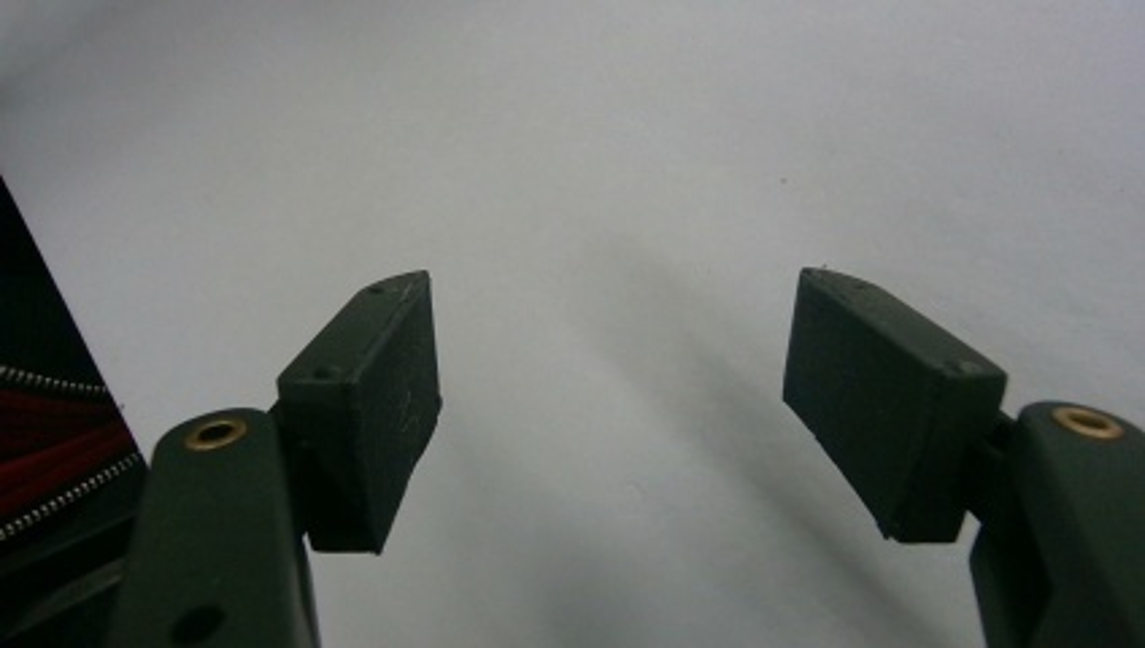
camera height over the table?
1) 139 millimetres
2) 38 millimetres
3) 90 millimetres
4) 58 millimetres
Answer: 1) 139 millimetres
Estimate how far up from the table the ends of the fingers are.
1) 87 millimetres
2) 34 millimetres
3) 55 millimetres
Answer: 2) 34 millimetres
